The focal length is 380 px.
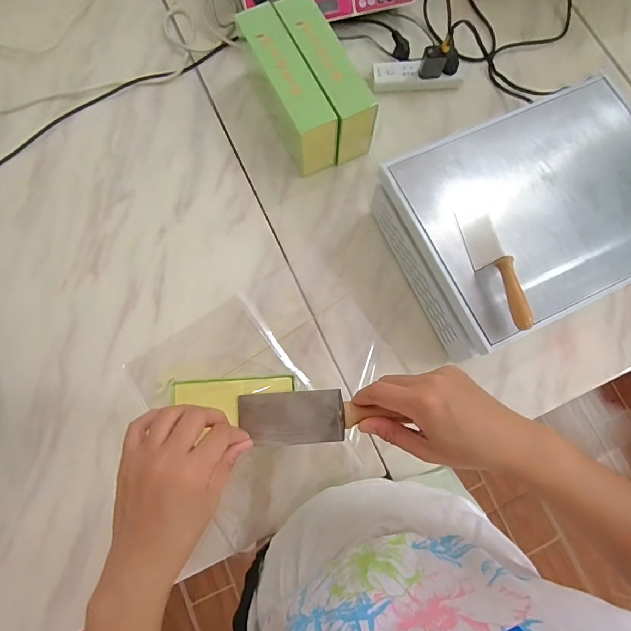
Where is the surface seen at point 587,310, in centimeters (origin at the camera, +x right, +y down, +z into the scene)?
(47.7, -0.7, 66.8)

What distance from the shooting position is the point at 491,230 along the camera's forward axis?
1.822 feet

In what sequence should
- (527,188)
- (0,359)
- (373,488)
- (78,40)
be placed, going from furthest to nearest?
(78,40) → (0,359) → (527,188) → (373,488)

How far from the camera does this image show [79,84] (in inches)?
30.48

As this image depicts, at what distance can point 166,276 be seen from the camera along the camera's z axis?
2.232 ft

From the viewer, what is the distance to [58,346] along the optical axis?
64.1 cm

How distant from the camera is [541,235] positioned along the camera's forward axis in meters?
0.555

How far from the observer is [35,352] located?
2.087 ft

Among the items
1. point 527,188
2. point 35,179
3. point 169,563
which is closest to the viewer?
point 169,563

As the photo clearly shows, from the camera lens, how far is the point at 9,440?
1.996 feet

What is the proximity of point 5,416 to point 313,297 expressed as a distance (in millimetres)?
538

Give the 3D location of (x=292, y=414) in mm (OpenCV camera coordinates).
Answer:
(-22, 97, 366)

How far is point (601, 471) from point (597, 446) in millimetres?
1304

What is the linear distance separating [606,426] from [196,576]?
146.8 cm

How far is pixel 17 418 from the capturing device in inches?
24.25

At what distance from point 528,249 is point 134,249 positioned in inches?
25.35

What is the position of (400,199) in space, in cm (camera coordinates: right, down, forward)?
(12.7, -17.0, 57.2)

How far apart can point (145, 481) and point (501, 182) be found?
0.587 m

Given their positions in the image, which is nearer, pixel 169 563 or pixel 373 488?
pixel 169 563

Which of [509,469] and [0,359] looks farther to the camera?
[0,359]

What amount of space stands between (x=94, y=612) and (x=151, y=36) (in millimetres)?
964

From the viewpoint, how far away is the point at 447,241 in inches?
21.59

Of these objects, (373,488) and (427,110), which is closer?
(373,488)
